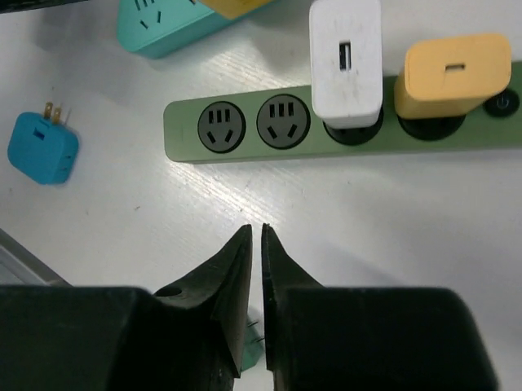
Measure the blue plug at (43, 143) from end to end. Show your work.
True size ≈ 7.1 cm
Edge pixels: (32, 178), (56, 108)
Apparent size = √((56 − 32)² + (178 − 108)²) = 74 px
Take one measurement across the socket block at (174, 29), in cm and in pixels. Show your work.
True size ≈ 7.7 cm
Edge pixels: (117, 29), (218, 29)
Apparent size = 218 − 117 = 101 px
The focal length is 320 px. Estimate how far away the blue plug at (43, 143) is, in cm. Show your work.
Distance = focal length × true size ÷ apparent size = 320 × 7.1 ÷ 74 = 30.7 cm
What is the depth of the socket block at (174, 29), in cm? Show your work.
Distance = focal length × true size ÷ apparent size = 320 × 7.7 ÷ 101 = 24.4 cm
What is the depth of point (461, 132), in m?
0.184
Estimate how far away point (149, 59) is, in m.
0.274
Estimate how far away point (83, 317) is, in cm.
3.3
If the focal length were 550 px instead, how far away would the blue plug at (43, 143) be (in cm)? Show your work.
Distance = focal length × true size ÷ apparent size = 550 × 7.1 ÷ 74 = 52.8 cm
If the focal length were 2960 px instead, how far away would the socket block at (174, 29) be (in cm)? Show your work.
Distance = focal length × true size ÷ apparent size = 2960 × 7.7 ÷ 101 = 225.7 cm
